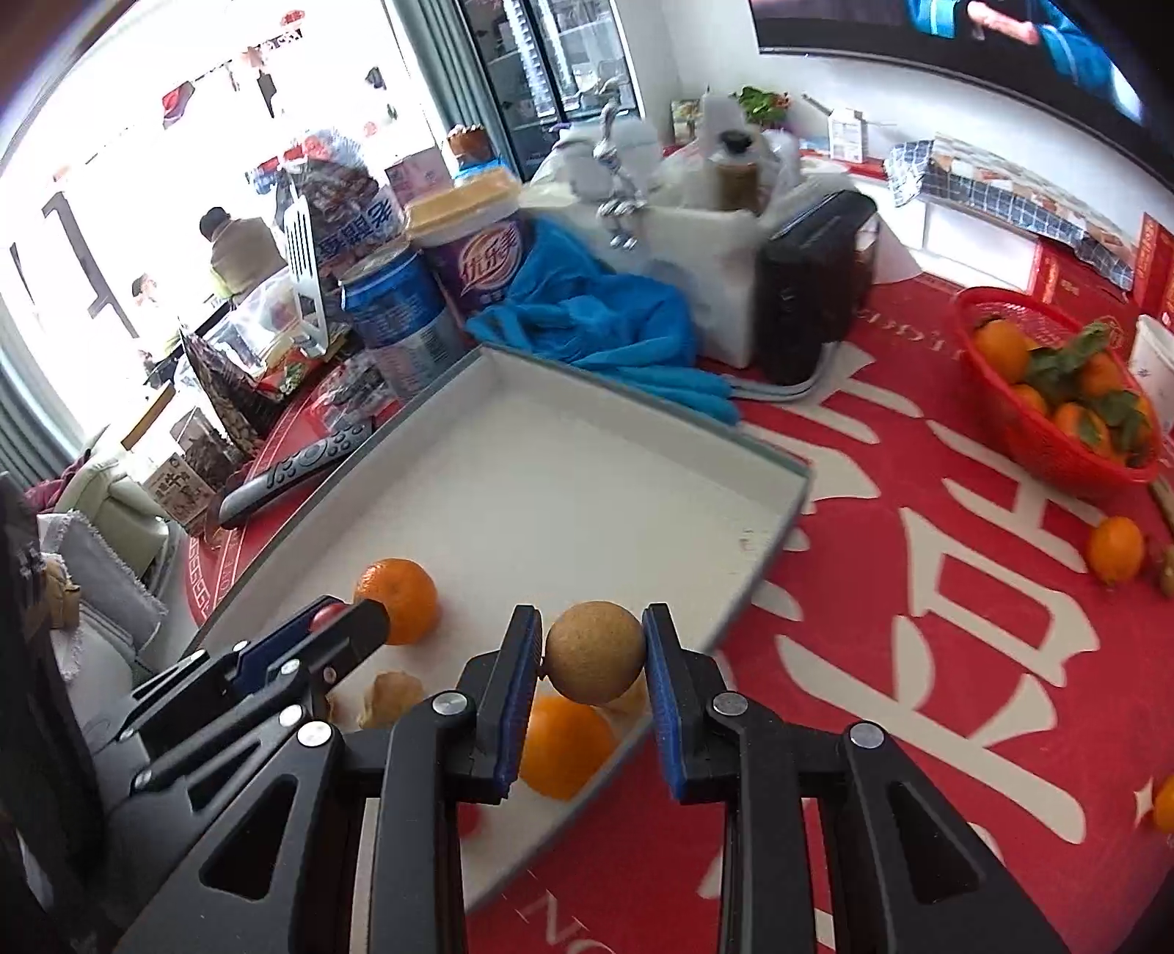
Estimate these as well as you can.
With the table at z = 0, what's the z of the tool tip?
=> 47 mm
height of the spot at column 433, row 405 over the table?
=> 29 mm
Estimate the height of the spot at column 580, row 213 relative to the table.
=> 94 mm
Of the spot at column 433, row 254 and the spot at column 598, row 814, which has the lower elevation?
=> the spot at column 598, row 814
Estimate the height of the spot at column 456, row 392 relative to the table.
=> 26 mm
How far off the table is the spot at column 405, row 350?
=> 52 mm
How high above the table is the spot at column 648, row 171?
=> 117 mm
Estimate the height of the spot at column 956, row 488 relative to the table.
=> 0 mm
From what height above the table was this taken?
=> 169 mm
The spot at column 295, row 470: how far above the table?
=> 16 mm
